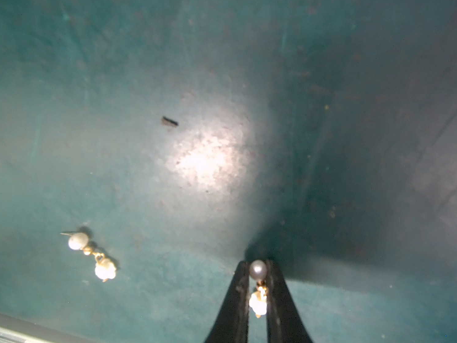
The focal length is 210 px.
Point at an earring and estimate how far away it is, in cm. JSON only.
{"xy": [79, 242], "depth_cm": 11.1}
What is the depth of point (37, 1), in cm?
7.0
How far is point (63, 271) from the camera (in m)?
0.132
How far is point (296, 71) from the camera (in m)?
0.065
